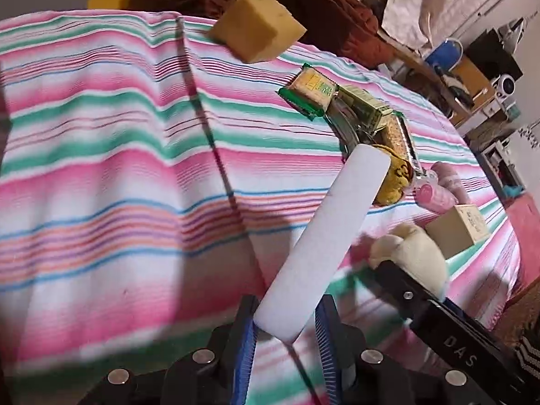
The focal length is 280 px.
(1) Set the gripper width for the white foam block: how wide is it?
Solution: 1.9 cm
(2) Along the viewing direction, how far away is the white foam block?
Solution: 10.4 cm
